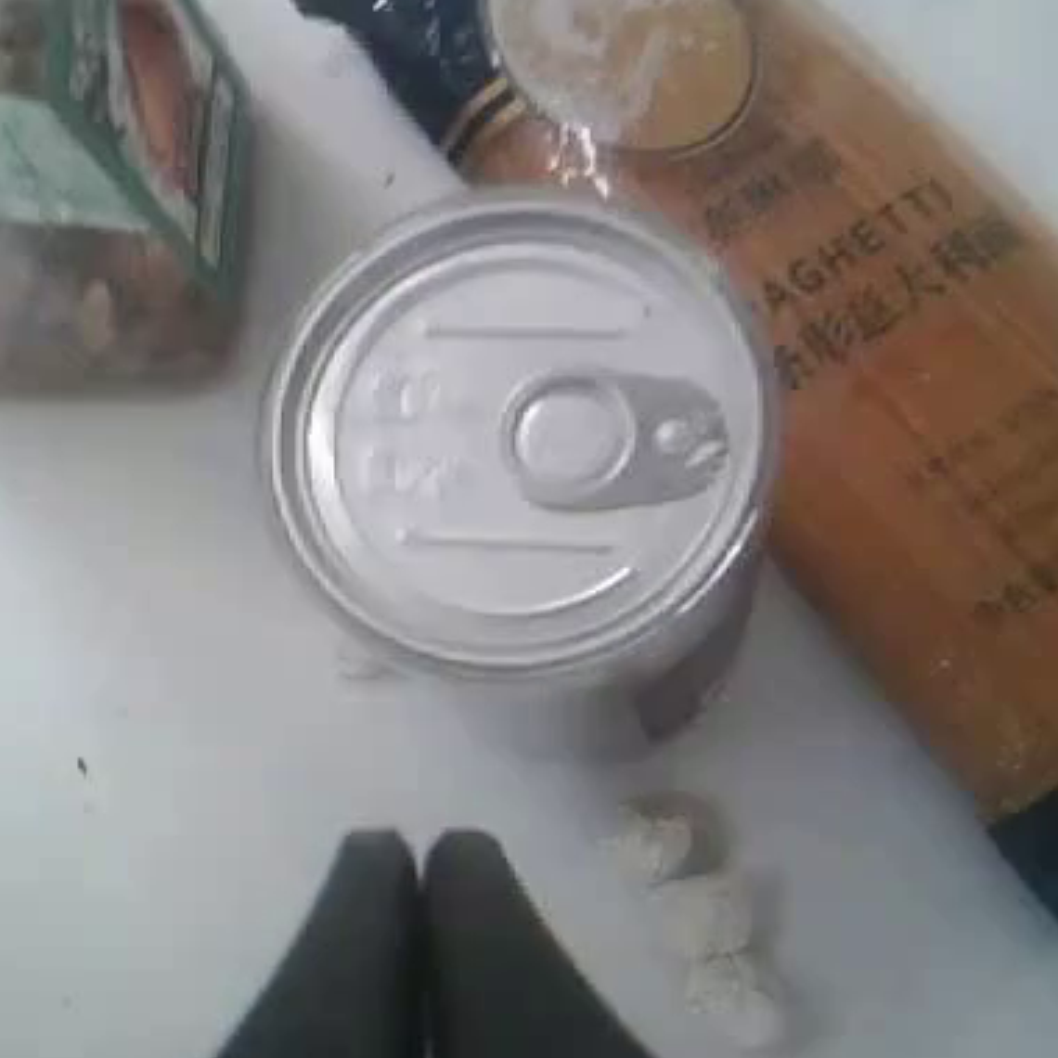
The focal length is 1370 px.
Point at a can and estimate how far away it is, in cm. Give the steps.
Pixel: (522, 413)
Endpoints: (406, 670), (672, 235)
Span in pixels = √((672 − 406)² + (670 − 235)²) = 510 px
True span ≈ 7.3 cm
Depth = focal length × true span ÷ span in pixels = 1370 × 7.3 ÷ 510 = 19.6 cm
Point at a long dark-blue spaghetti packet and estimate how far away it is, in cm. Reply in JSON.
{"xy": [1028, 516], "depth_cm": 27.0}
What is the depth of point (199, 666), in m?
0.323
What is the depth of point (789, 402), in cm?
28.6
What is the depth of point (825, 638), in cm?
30.0
